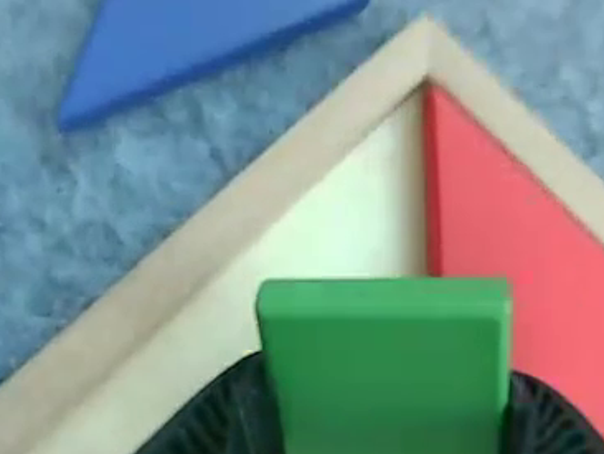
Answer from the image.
Measured from the camera, the surface at 426,410 is 0.107m away.
The wooden tray at 175,268 has a depth from the camera of 0.136m.
The distance between the lens and the blue triangle at 185,15 is 0.145m.
The picture puts the red triangle at 555,293 at a depth of 0.136m.
Measured from the camera, the surface at 561,104 is 0.155m away.
The surface at 192,124 and the surface at 548,395 differ in depth, and the closer of them is the surface at 548,395.
